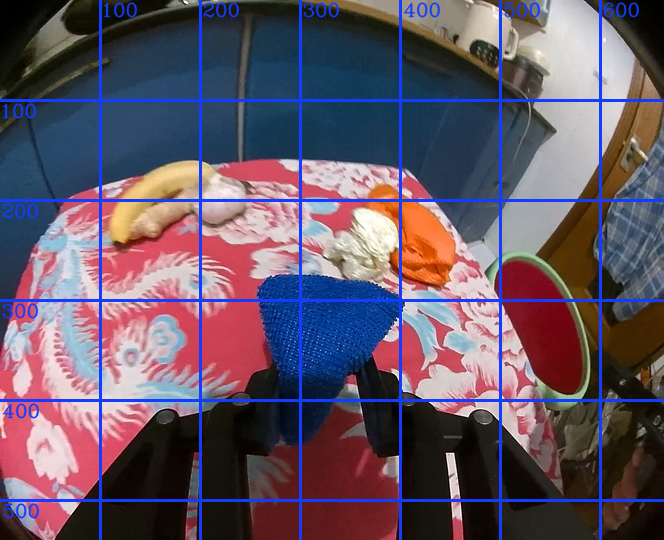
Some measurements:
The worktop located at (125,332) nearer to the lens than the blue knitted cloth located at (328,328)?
No.
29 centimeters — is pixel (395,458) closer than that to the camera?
Yes.
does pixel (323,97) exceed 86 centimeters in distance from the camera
No.
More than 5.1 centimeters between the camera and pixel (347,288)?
Yes.
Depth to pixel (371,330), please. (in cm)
Roughly 10.0 centimeters from the viewpoint.
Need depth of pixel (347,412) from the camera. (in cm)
That's 14.7 centimeters.
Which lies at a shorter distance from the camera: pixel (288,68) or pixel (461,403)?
That would be pixel (461,403).
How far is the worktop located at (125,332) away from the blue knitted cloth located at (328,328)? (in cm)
Somewhere around 16.4 centimeters.
